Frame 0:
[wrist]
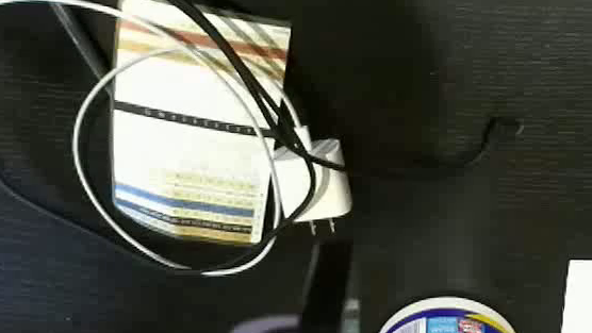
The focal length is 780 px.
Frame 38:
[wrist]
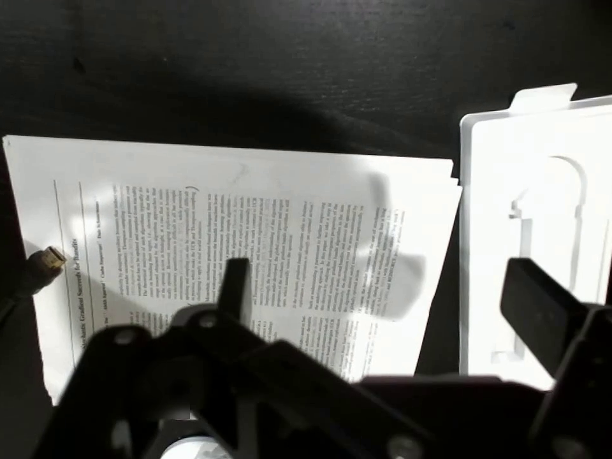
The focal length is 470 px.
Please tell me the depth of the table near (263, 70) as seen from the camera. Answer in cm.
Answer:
Approx. 27.6 centimeters.
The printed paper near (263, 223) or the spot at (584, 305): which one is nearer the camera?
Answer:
The spot at (584, 305).
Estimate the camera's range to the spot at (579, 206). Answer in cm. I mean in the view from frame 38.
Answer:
Approx. 30.7 centimeters.
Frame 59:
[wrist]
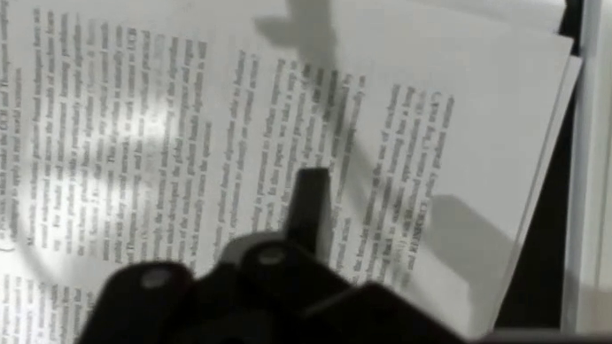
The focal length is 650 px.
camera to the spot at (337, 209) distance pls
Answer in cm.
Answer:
Approx. 21.3 centimeters.
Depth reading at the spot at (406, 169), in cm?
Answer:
Approx. 20.1 centimeters.
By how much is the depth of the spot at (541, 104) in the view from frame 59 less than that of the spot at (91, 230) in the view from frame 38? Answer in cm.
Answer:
12.2 centimeters.
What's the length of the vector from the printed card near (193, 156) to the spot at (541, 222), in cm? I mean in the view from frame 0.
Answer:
Approx. 22.8 centimeters.
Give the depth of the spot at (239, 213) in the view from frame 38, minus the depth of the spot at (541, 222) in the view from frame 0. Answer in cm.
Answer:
-19.1 centimeters.
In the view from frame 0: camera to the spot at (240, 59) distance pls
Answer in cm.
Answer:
Approx. 44.9 centimeters.
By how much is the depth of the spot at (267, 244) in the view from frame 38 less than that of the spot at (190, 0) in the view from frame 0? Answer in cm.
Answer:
16.3 centimeters.
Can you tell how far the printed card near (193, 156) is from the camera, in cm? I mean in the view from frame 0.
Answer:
Approx. 50.7 centimeters.
